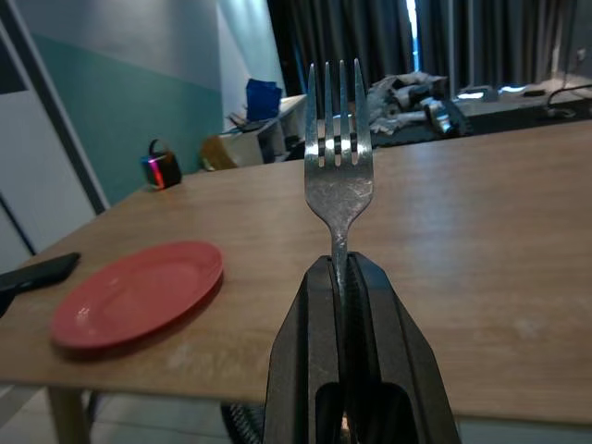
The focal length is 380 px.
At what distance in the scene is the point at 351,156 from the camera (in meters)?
0.126

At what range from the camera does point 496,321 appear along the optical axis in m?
0.313

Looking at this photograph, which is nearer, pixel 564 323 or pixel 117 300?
pixel 564 323

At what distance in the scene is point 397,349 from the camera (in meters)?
0.071

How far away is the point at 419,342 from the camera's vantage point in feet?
0.245

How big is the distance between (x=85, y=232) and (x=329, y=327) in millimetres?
830

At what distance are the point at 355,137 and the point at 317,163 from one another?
16mm

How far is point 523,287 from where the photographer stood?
34.4cm

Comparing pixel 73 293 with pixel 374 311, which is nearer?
pixel 374 311

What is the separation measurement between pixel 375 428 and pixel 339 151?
85mm

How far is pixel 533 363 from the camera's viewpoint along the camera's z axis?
26.9 cm

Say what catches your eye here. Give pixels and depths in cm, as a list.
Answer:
- fork (339, 162): 12.7 cm

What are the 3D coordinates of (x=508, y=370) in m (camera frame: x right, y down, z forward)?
(0.155, 0.110, 0.268)

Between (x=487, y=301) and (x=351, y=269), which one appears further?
(x=487, y=301)

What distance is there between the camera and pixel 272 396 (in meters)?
0.066

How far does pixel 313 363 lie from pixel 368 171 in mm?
71

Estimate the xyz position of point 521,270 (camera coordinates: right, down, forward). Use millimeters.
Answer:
(223, 52, 365)

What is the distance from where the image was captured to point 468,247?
1.380 feet
